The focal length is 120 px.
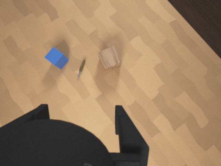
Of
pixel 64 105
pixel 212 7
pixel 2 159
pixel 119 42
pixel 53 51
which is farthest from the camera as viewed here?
pixel 212 7

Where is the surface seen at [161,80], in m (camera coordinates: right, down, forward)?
(0.137, -0.007, 0.324)

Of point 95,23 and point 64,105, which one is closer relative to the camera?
point 64,105

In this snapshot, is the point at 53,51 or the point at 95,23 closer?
the point at 53,51

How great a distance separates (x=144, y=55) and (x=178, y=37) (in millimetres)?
109

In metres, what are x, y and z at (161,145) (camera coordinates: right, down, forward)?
(0.128, 0.155, 0.302)

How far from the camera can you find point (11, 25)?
1.140 ft

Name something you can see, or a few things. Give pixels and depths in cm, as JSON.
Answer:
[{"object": "block", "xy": [56, 58], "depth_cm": 29.1}, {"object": "plug", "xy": [81, 67], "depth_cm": 32.1}]

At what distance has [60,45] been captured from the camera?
33.9cm

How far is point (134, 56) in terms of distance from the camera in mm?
334

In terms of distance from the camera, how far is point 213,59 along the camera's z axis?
33.2cm

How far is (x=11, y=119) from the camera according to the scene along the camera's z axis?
311 millimetres

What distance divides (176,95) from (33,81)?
0.38m

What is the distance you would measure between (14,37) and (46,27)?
0.304 ft

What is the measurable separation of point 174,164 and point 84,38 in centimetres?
39.9

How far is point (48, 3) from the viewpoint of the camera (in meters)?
0.36

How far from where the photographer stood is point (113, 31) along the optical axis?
1.129 ft

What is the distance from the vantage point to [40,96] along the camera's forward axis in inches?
12.56
